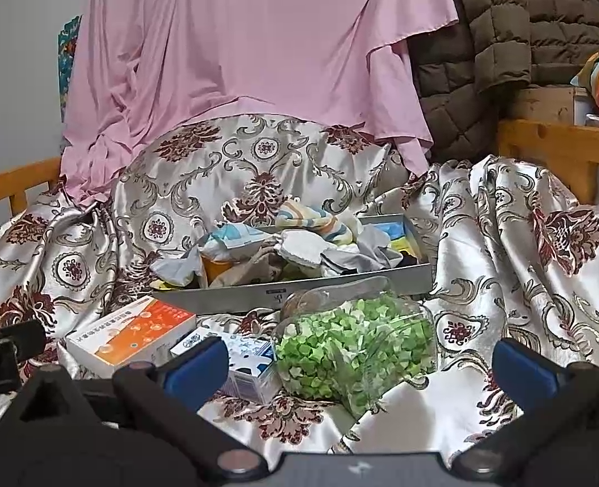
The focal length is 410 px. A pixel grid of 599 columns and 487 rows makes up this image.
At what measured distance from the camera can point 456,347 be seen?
35.0 centimetres

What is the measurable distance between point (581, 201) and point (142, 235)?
747 millimetres

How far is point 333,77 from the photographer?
45.59 inches

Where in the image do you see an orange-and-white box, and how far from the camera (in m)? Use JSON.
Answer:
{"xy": [133, 336], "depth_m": 0.369}

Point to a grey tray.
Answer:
(300,286)

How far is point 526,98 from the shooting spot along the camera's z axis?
28.30 inches

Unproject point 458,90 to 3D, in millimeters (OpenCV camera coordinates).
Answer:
(352, -349, 840)

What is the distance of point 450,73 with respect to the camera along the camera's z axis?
867 mm

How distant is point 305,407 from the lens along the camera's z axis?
0.33 m

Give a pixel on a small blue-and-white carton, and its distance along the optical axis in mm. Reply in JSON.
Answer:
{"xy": [244, 363], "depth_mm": 355}

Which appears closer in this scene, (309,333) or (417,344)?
(417,344)

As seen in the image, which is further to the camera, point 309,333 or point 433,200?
point 433,200

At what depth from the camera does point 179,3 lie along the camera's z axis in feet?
3.68

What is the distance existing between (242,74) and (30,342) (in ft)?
3.63

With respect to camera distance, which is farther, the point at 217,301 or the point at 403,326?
the point at 217,301

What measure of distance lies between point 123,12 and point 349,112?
0.83 meters

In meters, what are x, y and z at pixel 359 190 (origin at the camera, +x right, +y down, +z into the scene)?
(0.115, -0.103, 0.792)

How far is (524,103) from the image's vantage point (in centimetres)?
72.3

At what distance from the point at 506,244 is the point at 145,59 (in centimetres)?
117.1

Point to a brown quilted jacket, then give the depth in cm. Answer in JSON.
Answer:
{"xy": [512, 38], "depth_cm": 66.5}

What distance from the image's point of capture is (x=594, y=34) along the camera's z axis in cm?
70.4
